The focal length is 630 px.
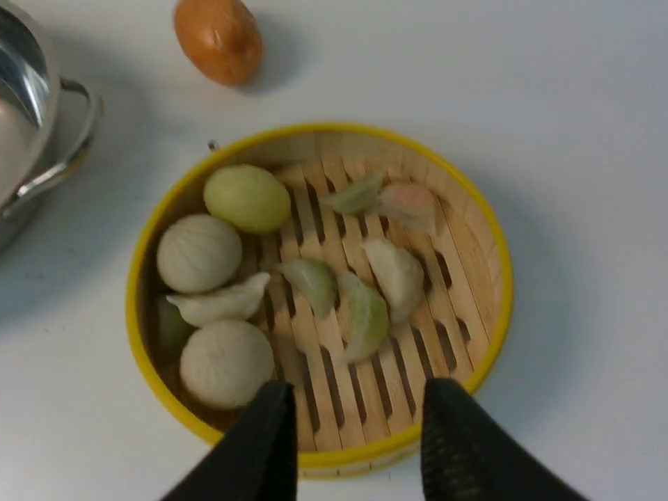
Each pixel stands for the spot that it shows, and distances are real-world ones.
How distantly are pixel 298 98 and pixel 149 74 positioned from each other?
0.417 ft

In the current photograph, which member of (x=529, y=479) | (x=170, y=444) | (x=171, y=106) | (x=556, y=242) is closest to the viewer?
(x=529, y=479)

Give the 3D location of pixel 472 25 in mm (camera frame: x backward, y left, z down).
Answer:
(-535, -117, -189)

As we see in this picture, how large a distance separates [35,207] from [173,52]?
0.601 feet

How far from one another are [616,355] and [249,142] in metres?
0.26

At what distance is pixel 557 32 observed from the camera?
20.68 inches

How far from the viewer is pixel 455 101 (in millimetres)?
495

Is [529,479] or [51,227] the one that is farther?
[51,227]

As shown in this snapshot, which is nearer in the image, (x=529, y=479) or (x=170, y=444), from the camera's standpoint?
(x=529, y=479)

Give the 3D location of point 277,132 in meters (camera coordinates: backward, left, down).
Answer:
(-0.407, 0.036, -0.076)

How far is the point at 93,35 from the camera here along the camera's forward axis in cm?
55.2

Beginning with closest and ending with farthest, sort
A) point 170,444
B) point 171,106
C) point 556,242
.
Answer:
1. point 170,444
2. point 556,242
3. point 171,106

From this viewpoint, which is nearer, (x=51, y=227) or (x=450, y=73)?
(x=51, y=227)

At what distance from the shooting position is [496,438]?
0.09 metres

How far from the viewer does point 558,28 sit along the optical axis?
528 mm

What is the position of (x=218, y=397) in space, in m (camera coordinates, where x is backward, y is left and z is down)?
(-0.332, 0.061, 0.078)

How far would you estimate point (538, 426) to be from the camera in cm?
37.2

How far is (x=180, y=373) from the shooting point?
355 mm

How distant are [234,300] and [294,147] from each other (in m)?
0.12

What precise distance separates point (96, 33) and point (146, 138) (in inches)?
5.23

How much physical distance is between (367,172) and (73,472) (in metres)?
0.26

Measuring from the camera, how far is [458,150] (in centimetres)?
47.1

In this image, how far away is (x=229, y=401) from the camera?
0.34 metres
